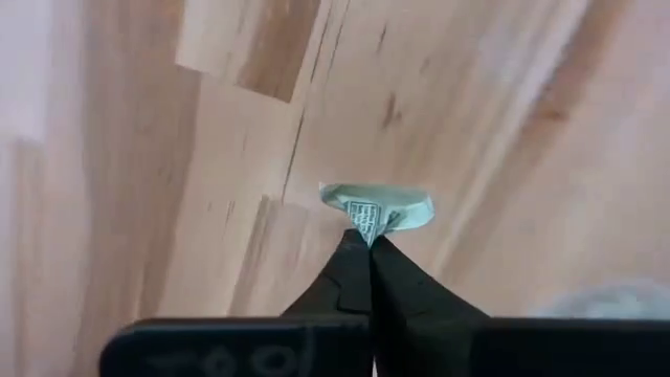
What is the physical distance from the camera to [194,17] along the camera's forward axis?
0.133 metres

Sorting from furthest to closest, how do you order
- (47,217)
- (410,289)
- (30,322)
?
(30,322), (47,217), (410,289)

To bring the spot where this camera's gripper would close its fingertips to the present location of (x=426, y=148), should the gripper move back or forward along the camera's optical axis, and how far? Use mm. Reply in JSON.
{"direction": "forward", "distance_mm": 44}

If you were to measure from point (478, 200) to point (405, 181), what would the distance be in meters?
0.038

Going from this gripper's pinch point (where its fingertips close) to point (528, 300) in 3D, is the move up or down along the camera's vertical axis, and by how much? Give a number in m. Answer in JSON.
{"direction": "down", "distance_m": 0.040}

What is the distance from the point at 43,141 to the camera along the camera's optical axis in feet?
0.485

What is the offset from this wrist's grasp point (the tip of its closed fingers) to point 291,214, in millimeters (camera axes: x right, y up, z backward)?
(-32, 8, -53)

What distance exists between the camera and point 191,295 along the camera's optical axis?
6.99 inches

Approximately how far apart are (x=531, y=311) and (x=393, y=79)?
14.8cm

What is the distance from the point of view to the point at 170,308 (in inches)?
7.08

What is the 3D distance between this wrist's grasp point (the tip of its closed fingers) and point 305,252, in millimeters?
68

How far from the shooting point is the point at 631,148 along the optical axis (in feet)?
0.512

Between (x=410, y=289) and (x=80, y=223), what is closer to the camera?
(x=410, y=289)

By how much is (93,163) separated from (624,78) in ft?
0.779

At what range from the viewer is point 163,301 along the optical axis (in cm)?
17.8

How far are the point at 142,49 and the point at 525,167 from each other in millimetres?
174

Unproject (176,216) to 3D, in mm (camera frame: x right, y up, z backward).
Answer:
(-77, -12, -162)

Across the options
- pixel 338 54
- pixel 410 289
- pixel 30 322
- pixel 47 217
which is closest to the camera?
pixel 410 289

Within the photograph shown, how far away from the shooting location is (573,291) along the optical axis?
7.17 inches

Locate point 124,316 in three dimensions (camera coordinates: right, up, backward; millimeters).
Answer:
(-115, -68, -181)

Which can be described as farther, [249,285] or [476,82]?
[249,285]

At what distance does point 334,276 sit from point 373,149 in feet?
0.293

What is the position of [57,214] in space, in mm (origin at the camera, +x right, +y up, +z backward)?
(-134, -11, -160)

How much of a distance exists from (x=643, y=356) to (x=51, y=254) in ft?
0.720

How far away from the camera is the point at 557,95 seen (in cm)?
14.7

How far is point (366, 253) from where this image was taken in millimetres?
88

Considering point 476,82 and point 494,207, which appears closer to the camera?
point 476,82
